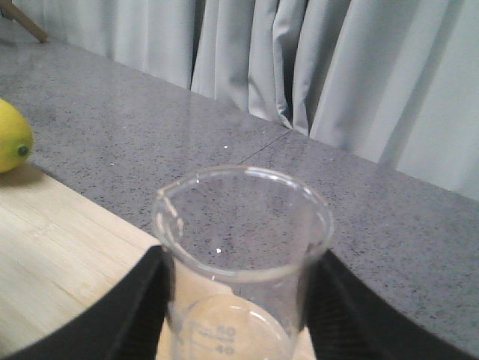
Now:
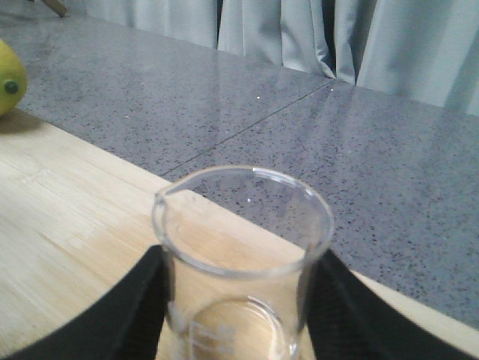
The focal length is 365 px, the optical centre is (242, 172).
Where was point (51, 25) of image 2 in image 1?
[32, 52]
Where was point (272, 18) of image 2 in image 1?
[241, 70]
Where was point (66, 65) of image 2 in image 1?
[53, 104]
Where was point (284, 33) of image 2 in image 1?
[250, 85]
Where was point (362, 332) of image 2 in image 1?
on the gripper
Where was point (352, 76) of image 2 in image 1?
[306, 129]
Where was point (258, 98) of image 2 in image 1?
[225, 148]
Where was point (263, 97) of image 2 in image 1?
[230, 147]
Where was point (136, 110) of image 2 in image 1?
[120, 157]
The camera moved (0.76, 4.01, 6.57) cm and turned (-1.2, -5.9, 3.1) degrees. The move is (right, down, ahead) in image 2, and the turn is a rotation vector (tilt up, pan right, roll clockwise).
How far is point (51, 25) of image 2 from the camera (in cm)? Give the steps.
Match in image 1: (32, 52)
Lens distortion: small
With the camera's turn undone = (32, 52) rotated by (1.2, 5.9, -3.1) degrees = (72, 60)
Shift in y = 60 - 25 = 35 px
Pixels from centre = 60 - 172 = -112 px
Depth = (focal length * move down - pixels from centre * move ahead) / shift = (365 * 4.01 - (-112) * 6.57) / 35 = (1463.65 - (-735.84)) / 35 = 2199.49 / 35 = 62.8 cm
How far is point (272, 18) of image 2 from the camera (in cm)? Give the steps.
Match in image 1: (241, 70)
Lens distortion: small
With the camera's turn undone = (241, 70) rotated by (1.2, 5.9, -3.1) degrees = (273, 60)
Shift in y = 60 - 18 = 42 px
Pixels from centre = 60 - 172 = -112 px
Depth = (focal length * move down - pixels from centre * move ahead) / shift = (365 * 4.01 - (-112) * 6.57) / 42 = (1463.65 - (-735.84)) / 42 = 2199.49 / 42 = 52.4 cm
